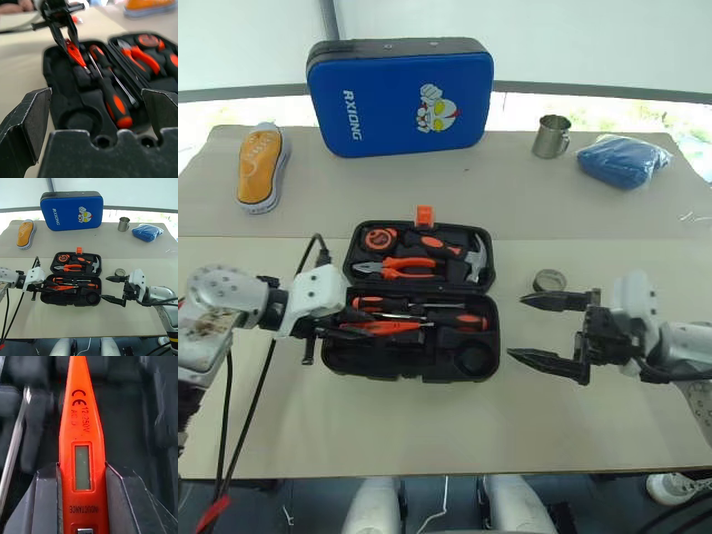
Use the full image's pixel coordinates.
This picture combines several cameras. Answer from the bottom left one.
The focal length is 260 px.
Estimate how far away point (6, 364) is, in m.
0.180
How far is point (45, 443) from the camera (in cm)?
15.4
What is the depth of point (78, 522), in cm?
8.5
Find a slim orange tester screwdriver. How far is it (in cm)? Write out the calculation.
Pixel: (82, 463)
Endpoints: (59, 462), (104, 460)
Span in pixels = √((104 - 59)² + (462 - 460)²) = 45 px
Real span ≈ 1.6 cm
Depth = focal length × real span / span in pixels = 260 × 1.6 / 45 = 9.2 cm
